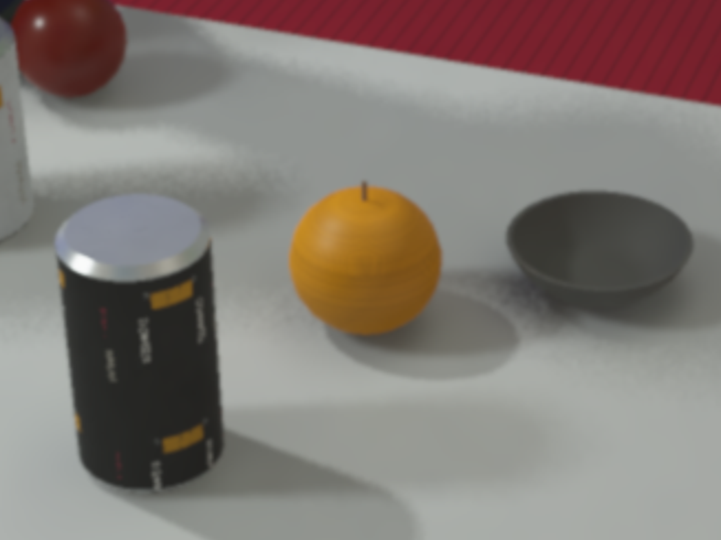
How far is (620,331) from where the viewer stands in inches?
43.71

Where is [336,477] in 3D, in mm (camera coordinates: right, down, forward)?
(-11, 94, 1017)

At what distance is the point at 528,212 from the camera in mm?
1157

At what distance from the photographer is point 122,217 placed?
0.976 metres

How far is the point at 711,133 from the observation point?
127.7 centimetres

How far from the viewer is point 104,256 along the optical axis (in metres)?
0.950

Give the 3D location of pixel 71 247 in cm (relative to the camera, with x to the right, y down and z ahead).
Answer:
(-12.2, -0.9, 95.6)

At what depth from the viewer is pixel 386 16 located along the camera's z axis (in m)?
2.804

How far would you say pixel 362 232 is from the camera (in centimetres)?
107.2

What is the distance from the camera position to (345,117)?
1.298m

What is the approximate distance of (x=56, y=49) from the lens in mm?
1279
